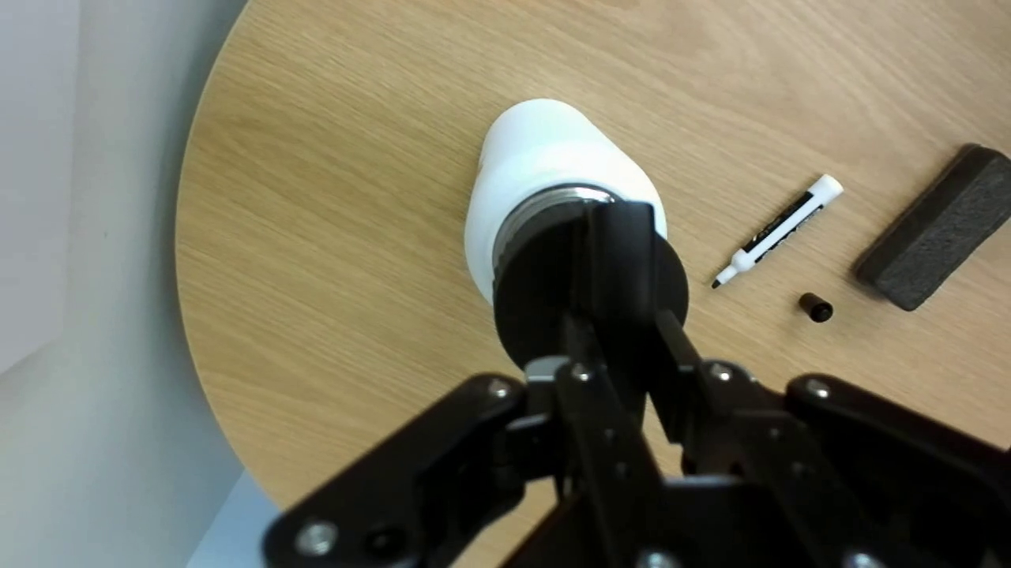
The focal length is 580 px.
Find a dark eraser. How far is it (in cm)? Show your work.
Position in the image: (936, 229)
Endpoints: (914, 201), (971, 253)
Size in the image = √((971 − 914)² + (253 − 201)²) = 77 px
True size ≈ 5.6 cm
Depth = focal length × true size ÷ size in the image = 580 × 5.6 ÷ 77 = 42.2 cm
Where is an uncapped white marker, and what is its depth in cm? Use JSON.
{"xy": [779, 231], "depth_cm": 44.7}
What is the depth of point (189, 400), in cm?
61.9
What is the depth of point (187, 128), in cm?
46.2
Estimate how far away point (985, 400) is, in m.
0.52
